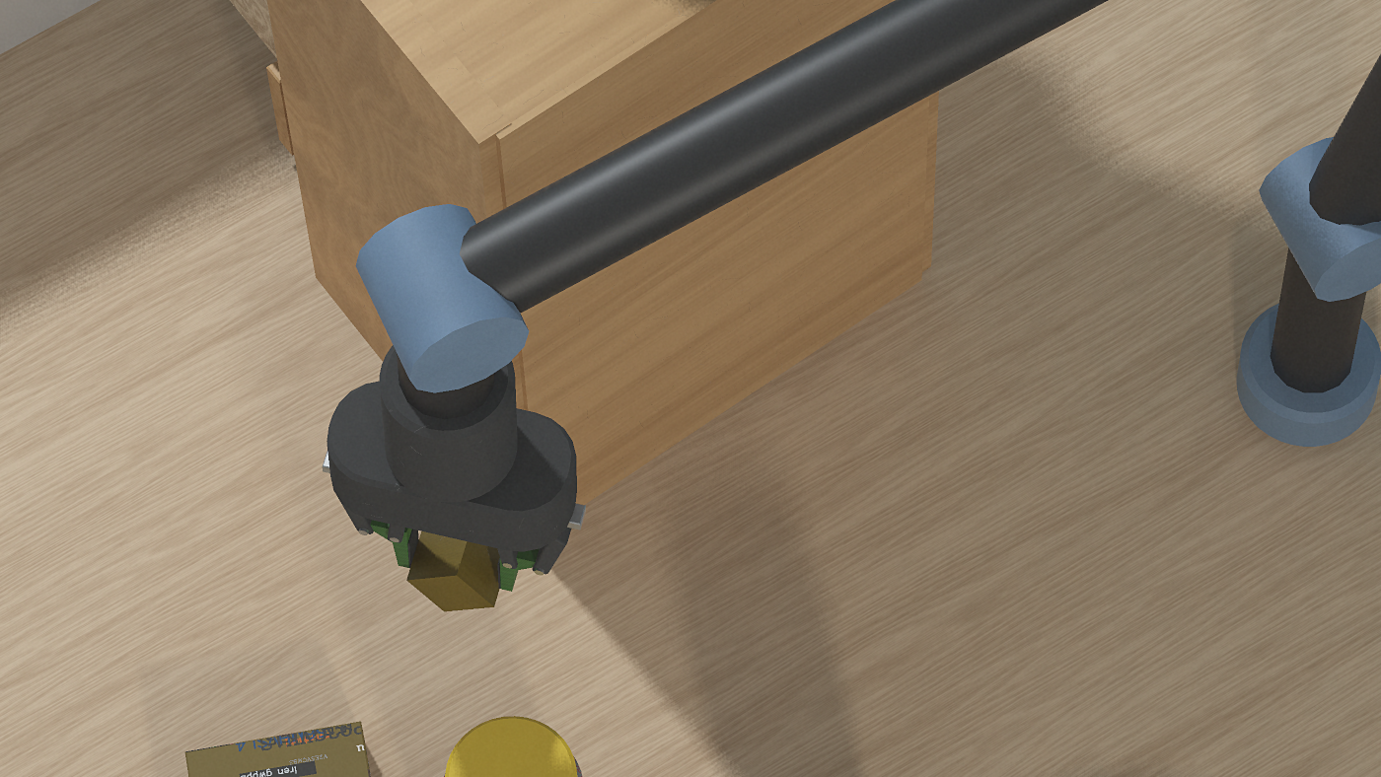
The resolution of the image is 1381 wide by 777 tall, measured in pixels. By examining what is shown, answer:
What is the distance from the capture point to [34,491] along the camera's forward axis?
108.91 inches

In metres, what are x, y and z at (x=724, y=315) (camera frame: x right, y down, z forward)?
(0.017, -0.037, 2.684)

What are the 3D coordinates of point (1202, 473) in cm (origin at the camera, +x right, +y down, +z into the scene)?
(26.3, 4.4, 275.8)

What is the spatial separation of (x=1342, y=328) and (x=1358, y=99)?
179 millimetres

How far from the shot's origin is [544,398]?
2.624 m

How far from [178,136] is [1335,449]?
632 mm

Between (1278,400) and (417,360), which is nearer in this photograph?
(417,360)

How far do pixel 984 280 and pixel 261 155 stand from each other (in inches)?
15.31

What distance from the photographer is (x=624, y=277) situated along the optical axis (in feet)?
8.448

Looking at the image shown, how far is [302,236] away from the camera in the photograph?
9.284 feet

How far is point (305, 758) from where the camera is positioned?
2666 millimetres

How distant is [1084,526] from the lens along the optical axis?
108.12 inches

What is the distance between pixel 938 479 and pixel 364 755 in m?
0.332

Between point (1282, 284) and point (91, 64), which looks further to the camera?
point (91, 64)

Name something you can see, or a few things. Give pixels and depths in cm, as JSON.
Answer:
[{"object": "block", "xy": [455, 573], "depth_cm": 249.9}]

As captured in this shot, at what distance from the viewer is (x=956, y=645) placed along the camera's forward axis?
107.01 inches

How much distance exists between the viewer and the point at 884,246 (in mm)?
2745

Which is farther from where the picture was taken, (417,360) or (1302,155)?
(1302,155)
